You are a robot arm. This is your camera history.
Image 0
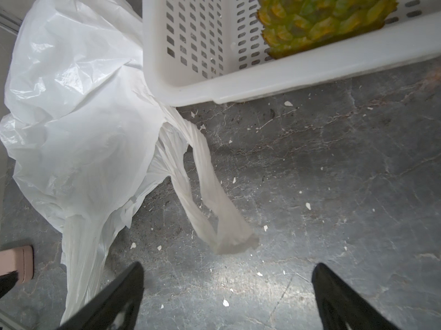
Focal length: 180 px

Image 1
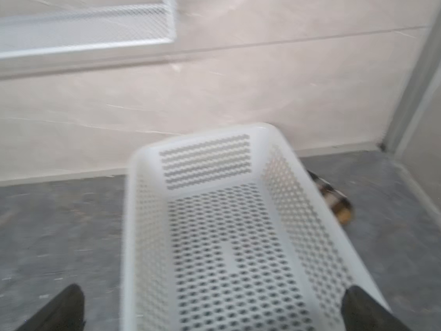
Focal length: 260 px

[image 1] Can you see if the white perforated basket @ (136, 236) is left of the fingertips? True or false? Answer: true
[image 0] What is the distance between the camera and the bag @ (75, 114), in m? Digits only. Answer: 0.29
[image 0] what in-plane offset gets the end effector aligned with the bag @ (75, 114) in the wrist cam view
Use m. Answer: 0.25 left, then 0.02 up
